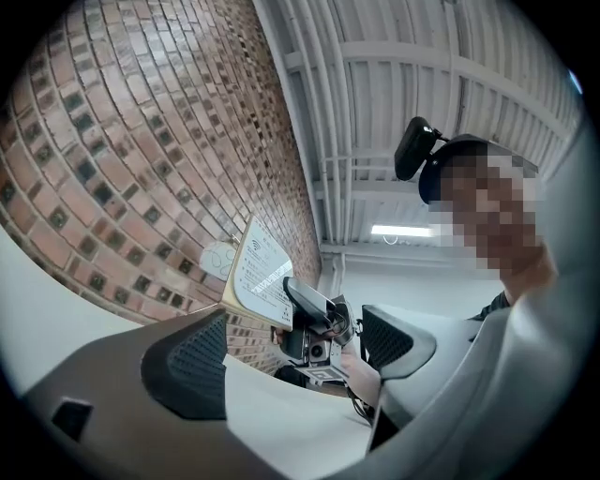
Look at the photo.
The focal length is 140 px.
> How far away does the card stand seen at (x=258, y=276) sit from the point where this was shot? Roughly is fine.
0.15 m, roughly.
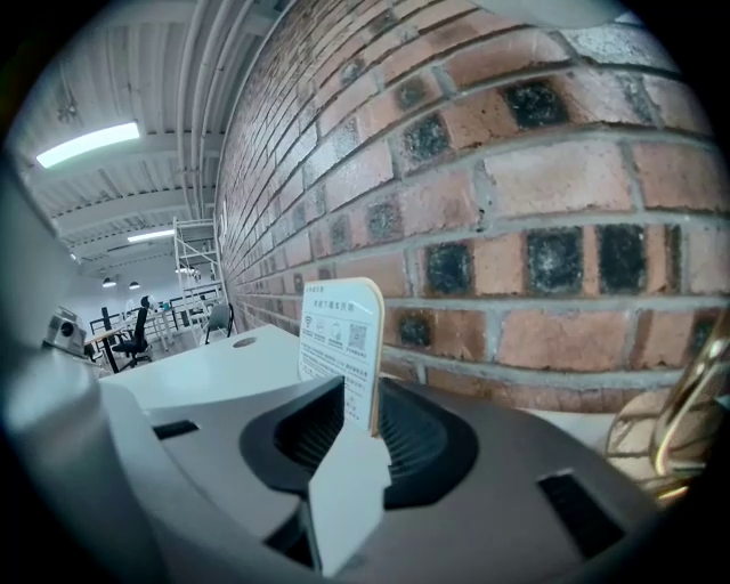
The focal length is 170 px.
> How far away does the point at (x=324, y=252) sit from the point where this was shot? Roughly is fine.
0.26 m, roughly.
